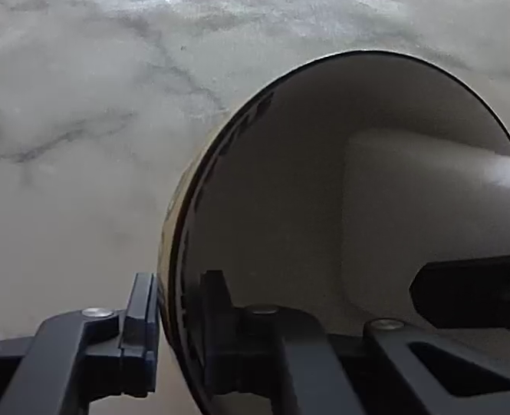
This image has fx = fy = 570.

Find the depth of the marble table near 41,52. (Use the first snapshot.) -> The marble table near 41,52 sits 32.9 centimeters from the camera.
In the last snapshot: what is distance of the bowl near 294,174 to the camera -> Seen from the camera, the bowl near 294,174 lies at a depth of 15.0 centimeters.
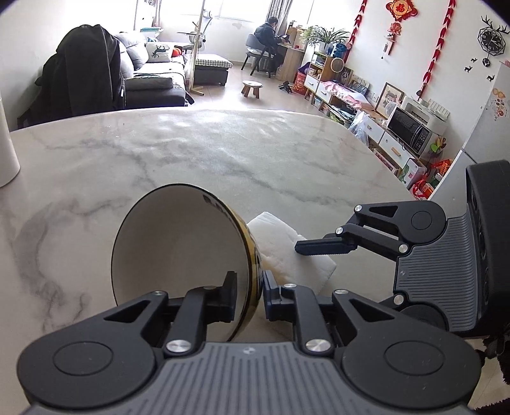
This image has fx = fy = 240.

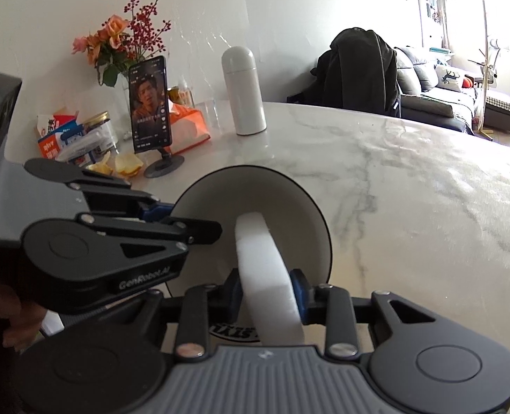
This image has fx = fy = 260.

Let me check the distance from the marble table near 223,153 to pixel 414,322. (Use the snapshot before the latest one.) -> The actual distance between the marble table near 223,153 and pixel 414,322 is close to 34.7 centimeters.
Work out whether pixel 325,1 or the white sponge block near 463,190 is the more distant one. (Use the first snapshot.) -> Of the pair pixel 325,1 and the white sponge block near 463,190, the one farther out is pixel 325,1.
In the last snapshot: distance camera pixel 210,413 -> Relative to the camera, pixel 210,413 sits at a depth of 3.7 centimeters.
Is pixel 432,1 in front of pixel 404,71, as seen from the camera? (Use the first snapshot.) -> No
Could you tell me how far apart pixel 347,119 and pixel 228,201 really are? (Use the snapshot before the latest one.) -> The actual distance between pixel 347,119 and pixel 228,201 is close to 264.6 centimeters.
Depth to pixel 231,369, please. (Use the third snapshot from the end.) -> The distance between the camera and pixel 231,369 comes out to 10.5 centimeters.
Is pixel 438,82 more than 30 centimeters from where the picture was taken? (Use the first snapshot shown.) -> No
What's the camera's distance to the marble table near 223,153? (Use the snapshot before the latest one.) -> The estimated depth of the marble table near 223,153 from the camera is 36.4 centimeters.
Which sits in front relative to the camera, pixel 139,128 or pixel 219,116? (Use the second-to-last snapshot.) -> Looking at pixel 139,128 and pixel 219,116, the camera sits closer to pixel 139,128.
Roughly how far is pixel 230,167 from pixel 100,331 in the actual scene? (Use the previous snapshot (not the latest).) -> Taking depth into account, pixel 230,167 and pixel 100,331 are 30.5 centimeters apart.
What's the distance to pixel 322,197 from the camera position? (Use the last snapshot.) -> The range from the camera to pixel 322,197 is 30.2 centimeters.
